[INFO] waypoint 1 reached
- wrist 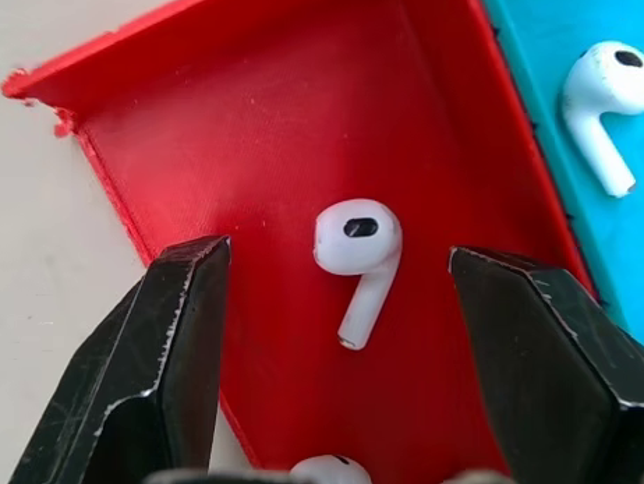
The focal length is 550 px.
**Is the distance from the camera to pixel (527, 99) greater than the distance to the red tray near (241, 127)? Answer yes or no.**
No.

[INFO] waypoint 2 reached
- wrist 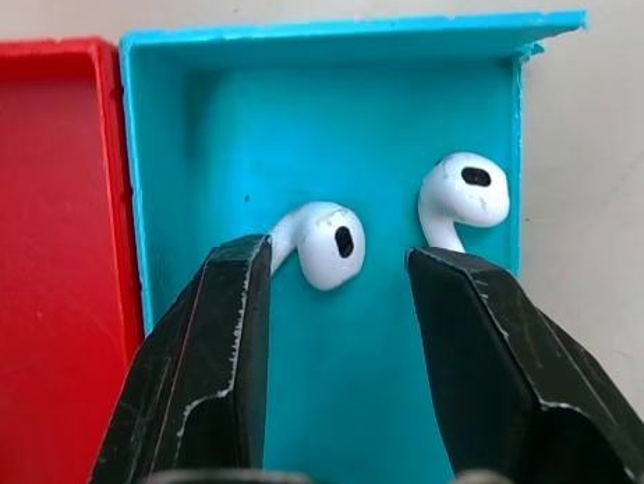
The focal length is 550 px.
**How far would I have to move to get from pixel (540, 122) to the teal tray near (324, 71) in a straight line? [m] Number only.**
0.047

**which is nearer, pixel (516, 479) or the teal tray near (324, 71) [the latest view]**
pixel (516, 479)

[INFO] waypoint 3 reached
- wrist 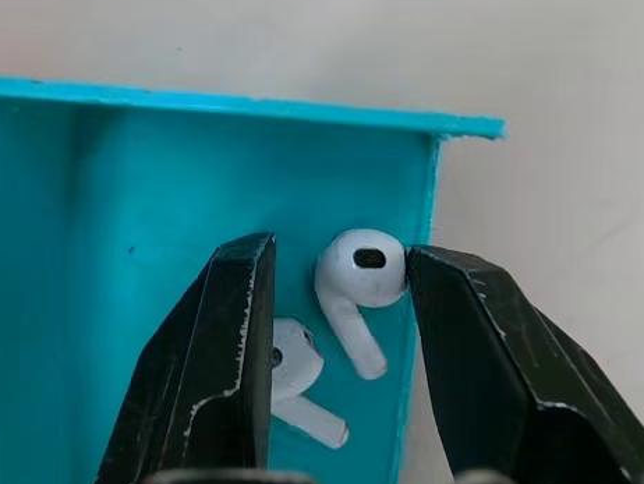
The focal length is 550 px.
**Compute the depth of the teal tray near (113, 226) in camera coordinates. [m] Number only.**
0.109

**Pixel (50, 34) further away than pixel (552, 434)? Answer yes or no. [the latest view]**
Yes.

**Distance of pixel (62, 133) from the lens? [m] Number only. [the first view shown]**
0.107

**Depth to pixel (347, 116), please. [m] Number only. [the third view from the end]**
0.110

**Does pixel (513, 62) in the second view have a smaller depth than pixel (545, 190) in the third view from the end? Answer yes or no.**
No.

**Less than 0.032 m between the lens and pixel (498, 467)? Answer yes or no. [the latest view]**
No.

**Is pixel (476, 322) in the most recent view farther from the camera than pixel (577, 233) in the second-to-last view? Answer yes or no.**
No.

